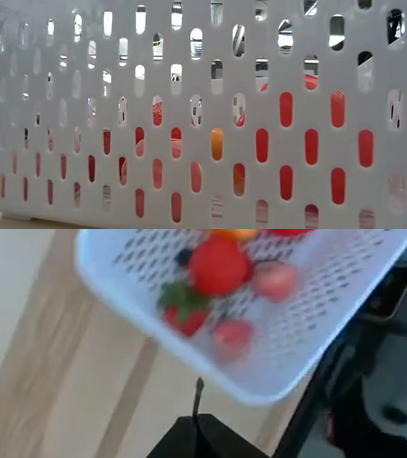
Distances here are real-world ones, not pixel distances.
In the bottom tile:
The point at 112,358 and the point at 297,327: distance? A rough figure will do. About 13 cm.
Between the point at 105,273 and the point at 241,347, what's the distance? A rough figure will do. Around 11 cm, point to point.
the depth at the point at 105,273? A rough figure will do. 27 cm.
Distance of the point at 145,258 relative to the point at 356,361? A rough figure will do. Just about 19 cm.
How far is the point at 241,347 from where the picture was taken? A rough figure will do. Maybe 29 cm.
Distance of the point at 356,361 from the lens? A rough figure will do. I'd estimate 33 cm.
